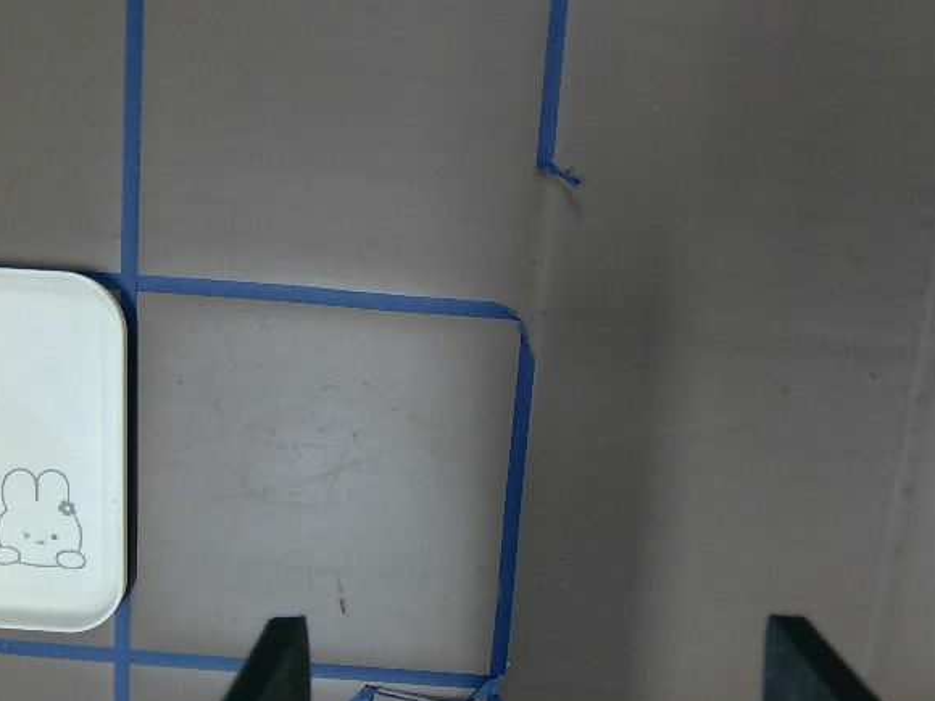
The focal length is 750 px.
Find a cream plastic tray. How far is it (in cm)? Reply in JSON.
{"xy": [47, 358], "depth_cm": 45.0}
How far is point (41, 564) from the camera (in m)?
0.468
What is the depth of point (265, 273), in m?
0.446
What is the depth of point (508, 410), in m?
0.459
